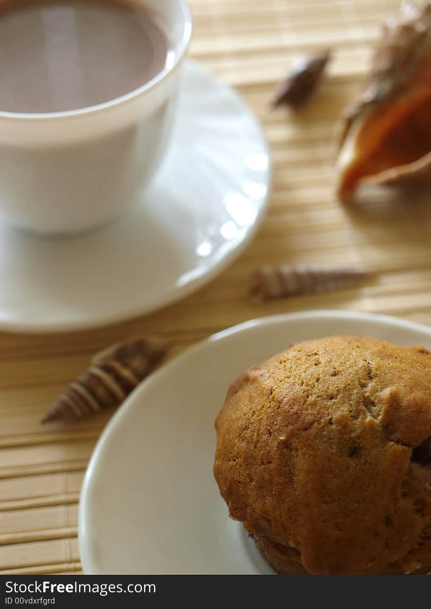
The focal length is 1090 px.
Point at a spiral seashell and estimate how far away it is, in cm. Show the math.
Pixel: (107, 379)
Endpoints: (42, 422), (162, 340)
Apparent size = √((162 - 42)² + (422 - 340)²) = 145 px
Real size ≈ 4.6 cm
Depth = focal length × real size / apparent size = 1090 × 4.6 / 145 = 34.6 cm
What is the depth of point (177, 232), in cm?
37.2
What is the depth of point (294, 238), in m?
0.399
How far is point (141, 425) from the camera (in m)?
0.320
